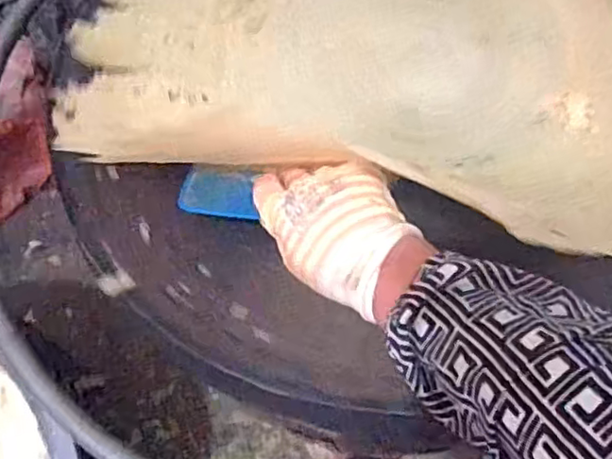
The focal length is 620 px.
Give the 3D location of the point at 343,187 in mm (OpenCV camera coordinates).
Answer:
(25, -28, 404)

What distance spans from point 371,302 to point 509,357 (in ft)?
0.334

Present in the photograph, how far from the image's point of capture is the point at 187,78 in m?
0.571

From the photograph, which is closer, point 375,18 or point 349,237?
point 349,237

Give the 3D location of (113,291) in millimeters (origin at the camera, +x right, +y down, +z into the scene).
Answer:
(-143, 47, 484)

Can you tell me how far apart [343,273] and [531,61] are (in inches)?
12.44

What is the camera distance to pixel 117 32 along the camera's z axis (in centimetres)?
60.0

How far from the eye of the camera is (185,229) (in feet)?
1.647

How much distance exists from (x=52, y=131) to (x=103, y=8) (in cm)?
15.4

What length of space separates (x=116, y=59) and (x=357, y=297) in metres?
0.350

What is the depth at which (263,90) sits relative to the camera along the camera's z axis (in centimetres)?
56.6

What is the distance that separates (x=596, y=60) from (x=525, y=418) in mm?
401

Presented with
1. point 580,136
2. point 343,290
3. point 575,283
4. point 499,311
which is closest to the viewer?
point 499,311

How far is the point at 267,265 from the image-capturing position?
18.78 inches

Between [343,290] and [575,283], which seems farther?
[575,283]

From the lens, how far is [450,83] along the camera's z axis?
1.833 ft

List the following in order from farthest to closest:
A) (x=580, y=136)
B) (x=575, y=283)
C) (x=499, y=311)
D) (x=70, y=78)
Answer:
1. (x=70, y=78)
2. (x=580, y=136)
3. (x=575, y=283)
4. (x=499, y=311)

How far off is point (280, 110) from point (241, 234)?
0.429ft

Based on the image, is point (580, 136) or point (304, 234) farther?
point (580, 136)

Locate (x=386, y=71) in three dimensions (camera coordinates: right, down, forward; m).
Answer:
(0.077, -0.148, 0.574)

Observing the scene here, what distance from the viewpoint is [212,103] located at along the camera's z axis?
1.830 feet

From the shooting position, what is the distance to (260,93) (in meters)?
0.564

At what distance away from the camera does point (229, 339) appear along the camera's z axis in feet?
1.509
